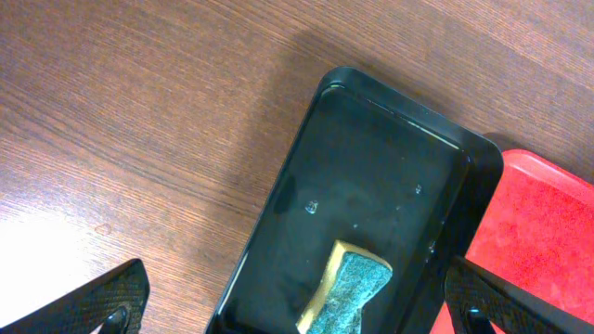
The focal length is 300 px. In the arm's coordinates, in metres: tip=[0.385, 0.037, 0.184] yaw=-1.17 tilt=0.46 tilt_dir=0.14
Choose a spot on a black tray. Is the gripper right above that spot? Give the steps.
Black tray: pixel (396, 171)
Spot straight below the gripper: (270, 201)
Gap right in the picture ≈ 0.124 m
Gap up in the picture ≈ 0.030 m
Picture right, in the arm's axes = (cos(yaw), sin(yaw)) = (cos(-1.17), sin(-1.17)) = (0.390, -0.921)
Picture up, in the arm's axes = (-sin(yaw), cos(yaw)) = (0.921, 0.390)
Move = gap right * picture right + gap up * picture up = 0.124 * (0.390, -0.921) + 0.030 * (0.921, 0.390) = (0.076, -0.103) m
Target = tip + move = (0.385, 0.037) + (0.076, -0.103) = (0.461, -0.066) m
Length of the move = sqrt(0.076^2 + (-0.103)^2) = 0.128 m
Lined up (within 0.02 m)? 0.128 >= 0.02, so no
